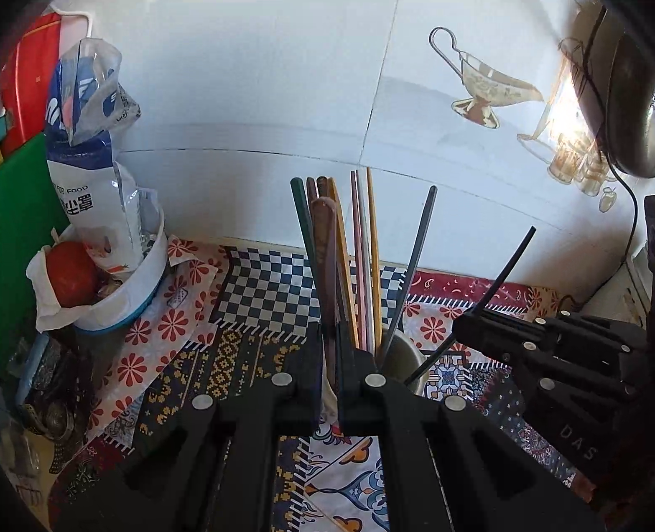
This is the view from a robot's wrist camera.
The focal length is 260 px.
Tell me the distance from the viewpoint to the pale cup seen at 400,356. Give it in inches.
8 inches.
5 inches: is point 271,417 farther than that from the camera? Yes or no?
No.
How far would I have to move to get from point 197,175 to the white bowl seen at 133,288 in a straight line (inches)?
6 inches.
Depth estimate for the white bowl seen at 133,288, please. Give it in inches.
8 inches.
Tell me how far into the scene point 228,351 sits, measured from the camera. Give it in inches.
11 inches.
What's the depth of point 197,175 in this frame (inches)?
10 inches.
